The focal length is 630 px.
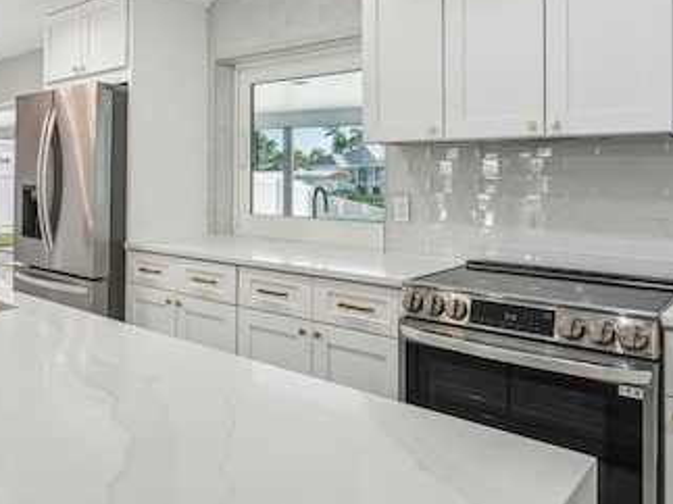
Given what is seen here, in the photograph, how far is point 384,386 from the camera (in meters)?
2.37

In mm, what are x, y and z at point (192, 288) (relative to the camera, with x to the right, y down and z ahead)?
(-674, 165, 2884)

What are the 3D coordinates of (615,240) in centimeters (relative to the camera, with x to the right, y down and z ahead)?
(97, -6, 245)

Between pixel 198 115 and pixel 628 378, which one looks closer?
pixel 628 378

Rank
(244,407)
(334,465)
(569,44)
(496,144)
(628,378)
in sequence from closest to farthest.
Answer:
(334,465) → (244,407) → (628,378) → (569,44) → (496,144)

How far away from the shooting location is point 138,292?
10.2 feet

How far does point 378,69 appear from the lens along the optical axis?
2.61m

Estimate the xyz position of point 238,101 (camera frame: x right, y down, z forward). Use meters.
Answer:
(-0.60, -0.91, 3.68)

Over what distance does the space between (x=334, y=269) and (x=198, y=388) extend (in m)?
1.39

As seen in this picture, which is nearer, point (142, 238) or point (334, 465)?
point (334, 465)

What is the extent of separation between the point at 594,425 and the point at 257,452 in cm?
138

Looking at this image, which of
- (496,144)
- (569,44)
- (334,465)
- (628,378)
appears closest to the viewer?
(334,465)

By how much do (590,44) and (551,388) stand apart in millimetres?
1103

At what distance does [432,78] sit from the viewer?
2488mm

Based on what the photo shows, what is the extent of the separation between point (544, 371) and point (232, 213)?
7.21 ft

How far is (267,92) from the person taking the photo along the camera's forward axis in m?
3.58

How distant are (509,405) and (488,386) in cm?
8

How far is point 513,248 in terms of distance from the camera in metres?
2.65

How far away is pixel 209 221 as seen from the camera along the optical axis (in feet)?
12.0

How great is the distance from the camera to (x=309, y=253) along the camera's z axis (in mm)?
2930

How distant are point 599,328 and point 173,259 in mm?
1838

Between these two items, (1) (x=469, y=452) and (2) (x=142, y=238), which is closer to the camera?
(1) (x=469, y=452)

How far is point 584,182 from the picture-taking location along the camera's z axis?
2496 millimetres
